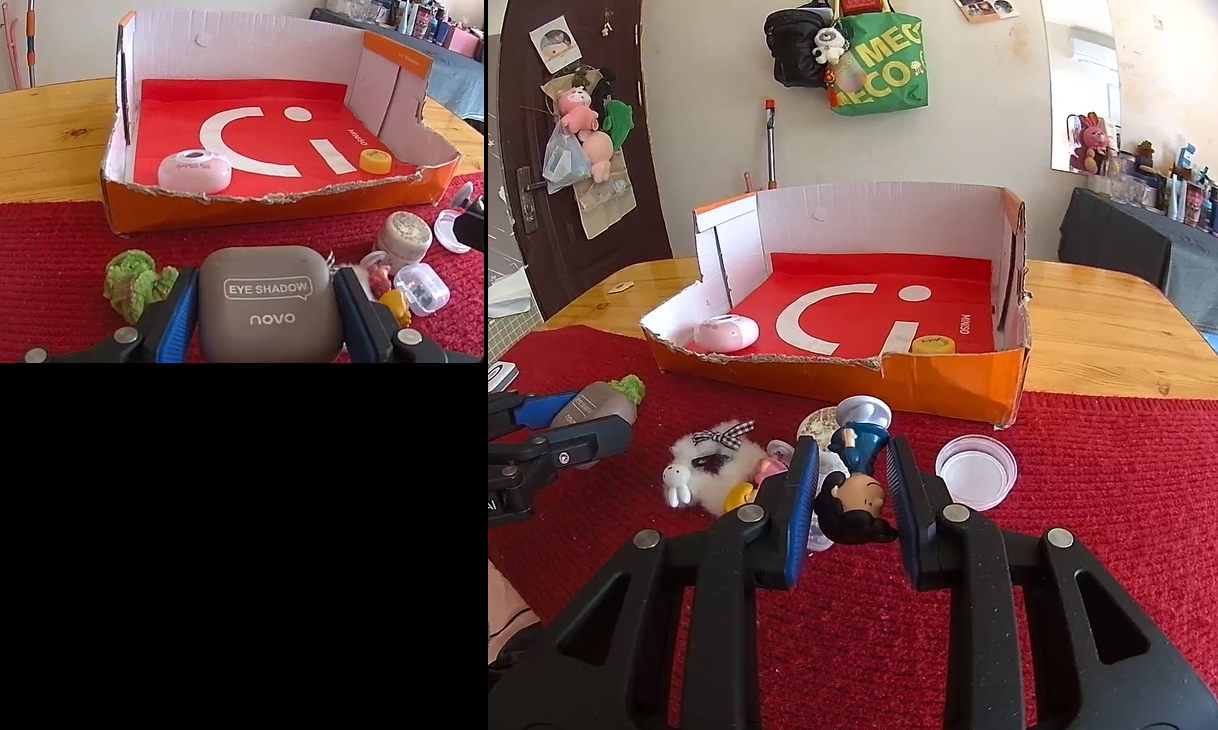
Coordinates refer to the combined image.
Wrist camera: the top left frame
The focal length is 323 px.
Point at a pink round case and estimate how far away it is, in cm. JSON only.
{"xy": [193, 172], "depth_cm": 20.6}
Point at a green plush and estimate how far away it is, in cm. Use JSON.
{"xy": [136, 286], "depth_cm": 13.7}
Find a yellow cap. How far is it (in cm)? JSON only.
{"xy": [375, 161], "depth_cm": 27.3}
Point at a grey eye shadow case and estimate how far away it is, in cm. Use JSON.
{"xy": [270, 309], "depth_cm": 9.7}
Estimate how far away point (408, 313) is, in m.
0.16
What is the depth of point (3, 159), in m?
0.24
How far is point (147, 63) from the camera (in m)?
0.31
